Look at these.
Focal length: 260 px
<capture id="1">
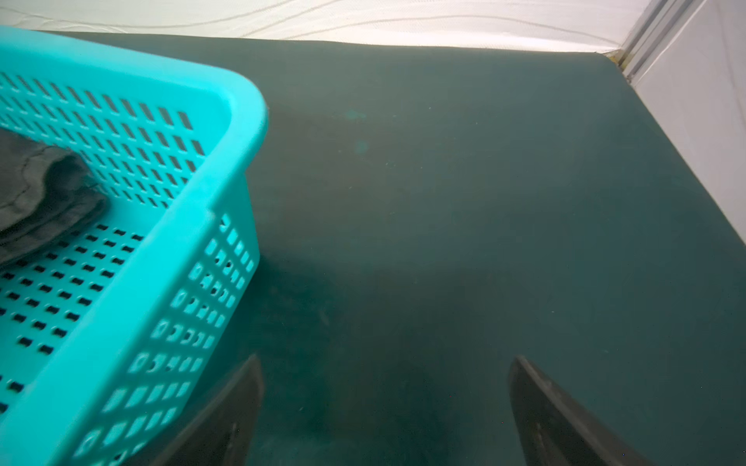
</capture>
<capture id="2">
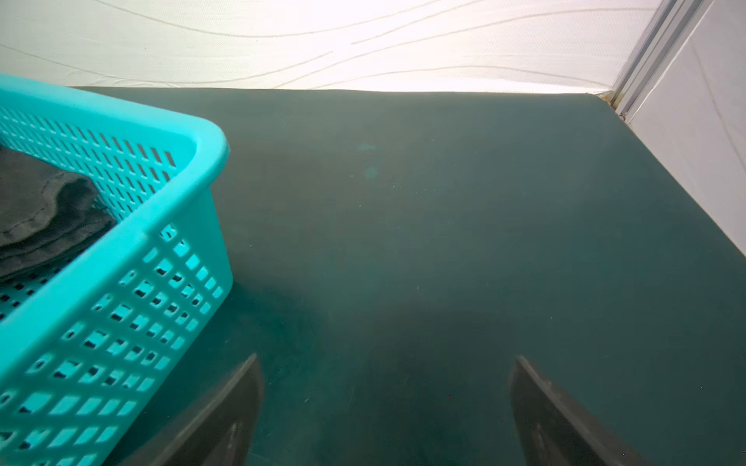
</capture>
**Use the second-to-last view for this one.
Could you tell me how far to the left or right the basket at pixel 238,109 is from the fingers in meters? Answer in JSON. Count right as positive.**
{"right_m": -0.061}

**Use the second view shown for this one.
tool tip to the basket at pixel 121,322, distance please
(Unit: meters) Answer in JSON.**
{"estimate_m": 0.121}

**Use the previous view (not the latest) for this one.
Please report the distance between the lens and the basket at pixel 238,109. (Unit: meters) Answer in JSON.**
{"estimate_m": 0.116}

